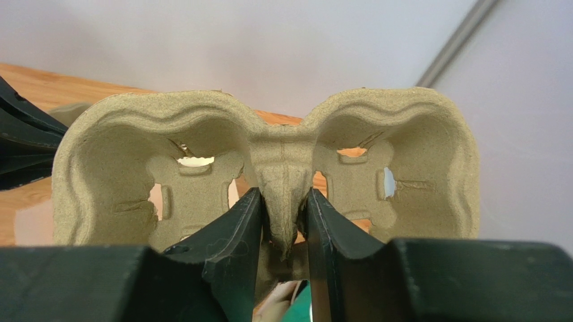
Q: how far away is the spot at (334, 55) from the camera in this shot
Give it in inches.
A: Roughly 24.3 inches.
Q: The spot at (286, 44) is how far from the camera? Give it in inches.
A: Roughly 23.9 inches.
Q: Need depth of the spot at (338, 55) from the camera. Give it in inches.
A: Roughly 24.2 inches.
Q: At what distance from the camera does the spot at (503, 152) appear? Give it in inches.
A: Roughly 17.9 inches.
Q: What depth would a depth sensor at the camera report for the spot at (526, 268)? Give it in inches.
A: Roughly 1.3 inches.
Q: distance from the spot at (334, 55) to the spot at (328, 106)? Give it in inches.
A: Roughly 21.0 inches.
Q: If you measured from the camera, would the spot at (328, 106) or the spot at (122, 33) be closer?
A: The spot at (328, 106).
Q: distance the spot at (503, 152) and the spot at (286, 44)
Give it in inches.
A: Roughly 17.4 inches.
